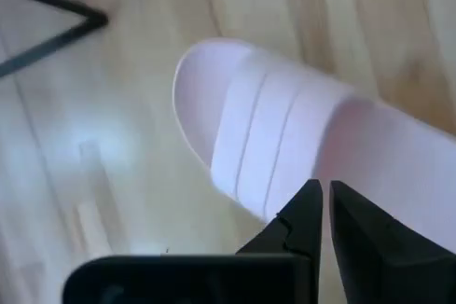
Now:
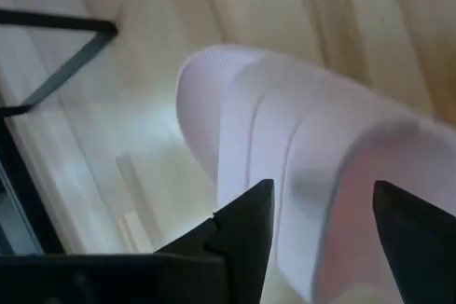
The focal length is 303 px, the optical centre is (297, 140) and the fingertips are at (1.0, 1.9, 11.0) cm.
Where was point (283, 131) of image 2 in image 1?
[282, 107]
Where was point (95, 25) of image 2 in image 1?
[84, 10]
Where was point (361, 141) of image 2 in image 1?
[334, 114]
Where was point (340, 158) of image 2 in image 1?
[322, 129]
